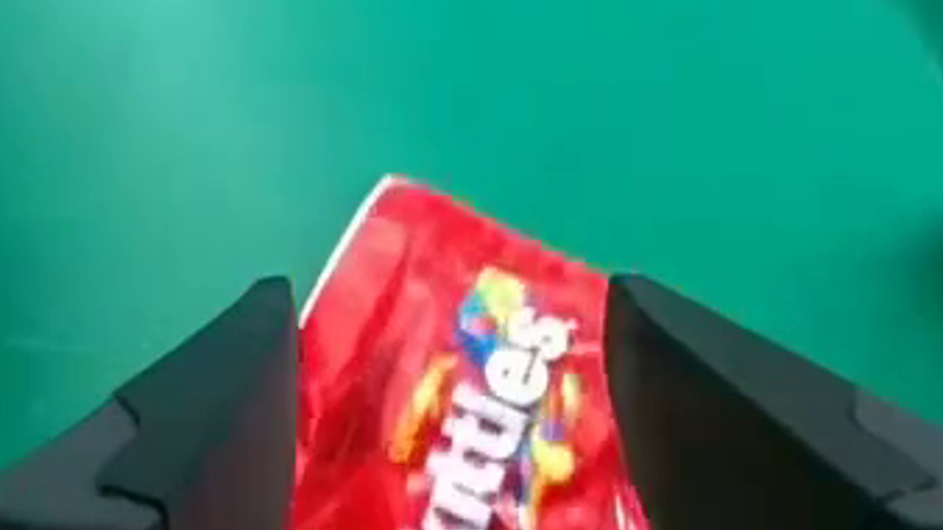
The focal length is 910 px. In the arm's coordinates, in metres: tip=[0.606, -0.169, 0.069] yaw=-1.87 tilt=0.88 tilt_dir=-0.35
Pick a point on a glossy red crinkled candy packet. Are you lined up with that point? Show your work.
Glossy red crinkled candy packet: pixel (489, 450)
Spot straight below the gripper: (406, 432)
Error right in the image ≈ 0.014 m
Error up in the image ≈ -0.003 m
Image right, in the arm's axes = (cos(yaw), sin(yaw)) = (cos(-1.87), sin(-1.87)) = (-0.295, -0.956)
Image up, in the arm's axes = (-sin(yaw), cos(yaw)) = (0.956, -0.295)
Move = error right × image right + error up × image up = 0.014 × (-0.295, -0.956) + (-0.003) × (0.956, -0.295) = (-0.007, -0.012) m
Target = tip + move = (0.606, -0.169) + (-0.007, -0.012) = (0.599, -0.181) m
Distance to move = √((-0.007)² + (-0.012)²) = 0.014 m
Lined up (within 0.02 m)? 0.014 < 0.02, so yes
